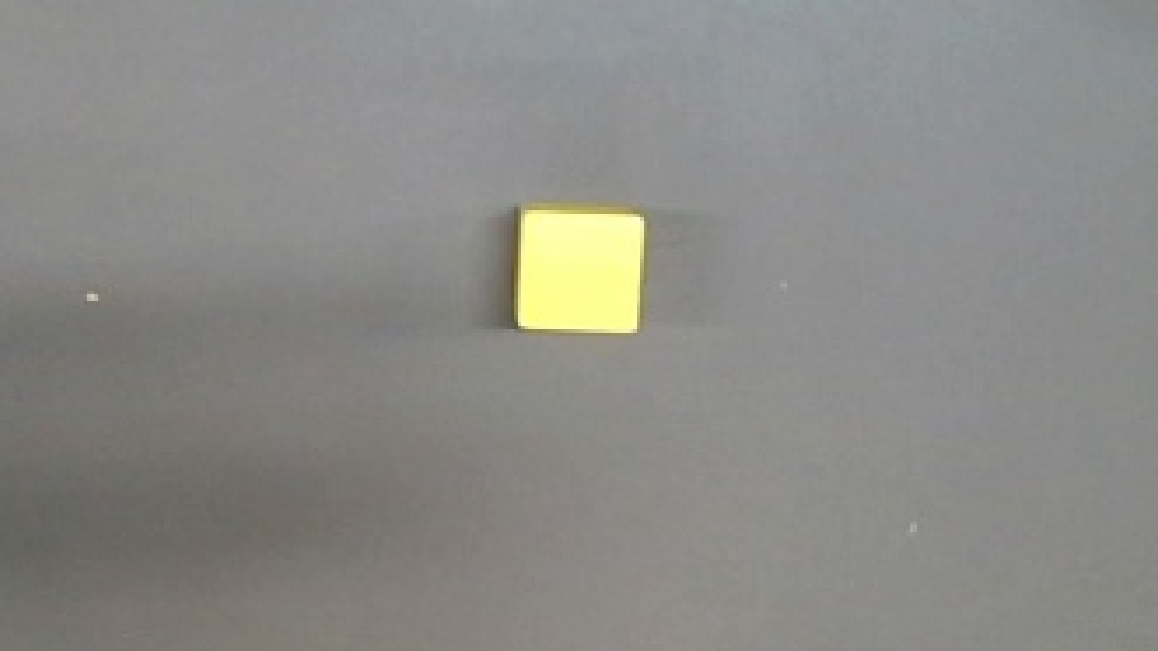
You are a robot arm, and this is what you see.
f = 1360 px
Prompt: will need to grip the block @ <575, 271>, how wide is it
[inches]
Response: I'd put it at 2.2 in.

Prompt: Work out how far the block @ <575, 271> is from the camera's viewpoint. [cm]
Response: The camera is 56.0 cm from the block @ <575, 271>.

